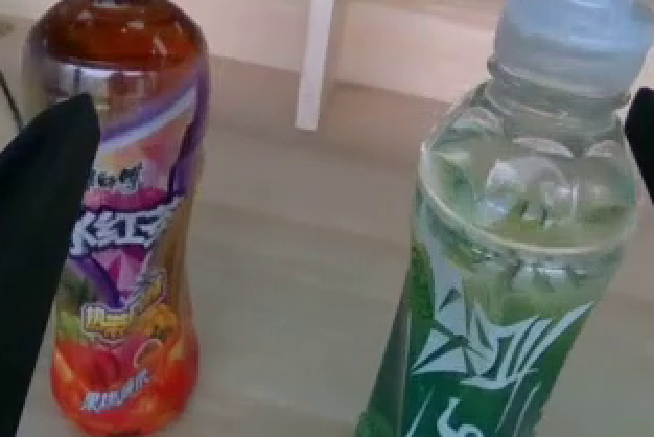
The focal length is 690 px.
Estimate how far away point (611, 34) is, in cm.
15.7
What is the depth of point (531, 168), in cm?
17.5
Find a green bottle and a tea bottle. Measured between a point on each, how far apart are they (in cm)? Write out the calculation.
Green bottle: pixel (500, 287), depth ~ 18.1 cm
Tea bottle: pixel (122, 185), depth ~ 21.7 cm
Difference across the image ~ 11.3 cm
Depth difference = 21.7 - 18.1 = 3.6 cm
Straight-line distance = sqrt(difference across the image**2 + depth difference**2) = sqrt(11.3**2 + 3.6**2) = 11.9 cm
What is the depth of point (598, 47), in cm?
15.8
